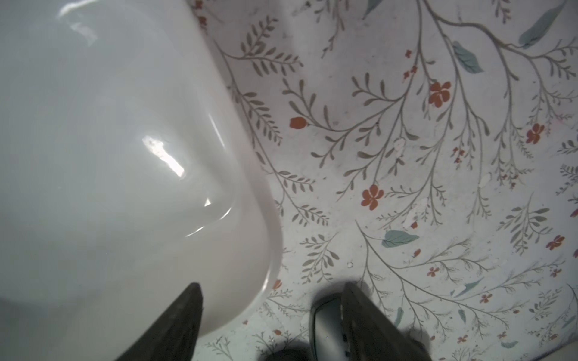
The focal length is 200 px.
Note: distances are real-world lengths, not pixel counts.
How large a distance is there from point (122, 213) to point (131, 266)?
40 millimetres

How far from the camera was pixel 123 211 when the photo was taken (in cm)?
13.0

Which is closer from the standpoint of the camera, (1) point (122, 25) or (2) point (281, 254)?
(1) point (122, 25)

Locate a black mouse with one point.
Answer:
(327, 325)

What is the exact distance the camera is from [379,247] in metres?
0.168

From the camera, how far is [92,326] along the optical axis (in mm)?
155

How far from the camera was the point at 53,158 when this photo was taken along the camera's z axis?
114 millimetres

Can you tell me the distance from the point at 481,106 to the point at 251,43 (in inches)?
6.11

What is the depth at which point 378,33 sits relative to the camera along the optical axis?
0.371 feet

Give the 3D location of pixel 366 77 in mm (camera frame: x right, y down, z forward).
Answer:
(55, -57, 121)

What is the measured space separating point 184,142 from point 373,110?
0.387 ft

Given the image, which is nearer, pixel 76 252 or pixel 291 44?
pixel 291 44

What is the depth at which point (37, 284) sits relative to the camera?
0.468ft

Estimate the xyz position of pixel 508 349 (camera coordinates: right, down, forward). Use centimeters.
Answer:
(28.1, 19.2, 24.3)

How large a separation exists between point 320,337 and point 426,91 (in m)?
0.190

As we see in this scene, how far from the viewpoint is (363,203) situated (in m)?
0.151

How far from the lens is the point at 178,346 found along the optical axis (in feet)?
0.234
